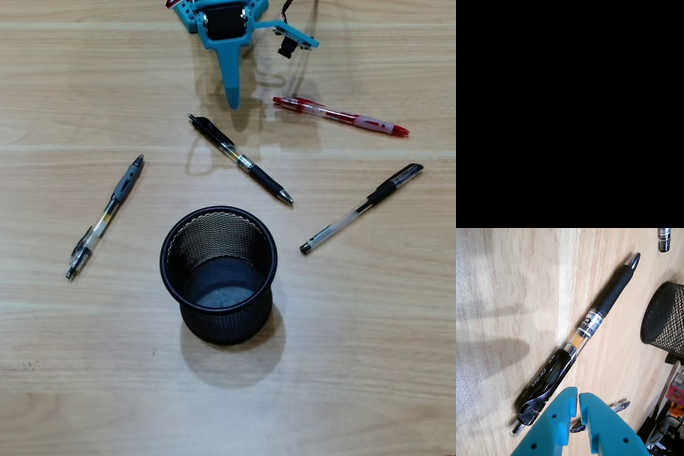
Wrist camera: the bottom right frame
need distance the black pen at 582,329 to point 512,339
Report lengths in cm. 6.5 centimetres
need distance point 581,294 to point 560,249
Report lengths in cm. 4.1 centimetres
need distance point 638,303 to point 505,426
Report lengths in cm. 21.4 centimetres
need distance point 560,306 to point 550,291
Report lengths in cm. 1.6 centimetres
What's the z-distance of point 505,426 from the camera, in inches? 5.9 inches
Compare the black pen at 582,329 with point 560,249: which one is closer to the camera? Point 560,249
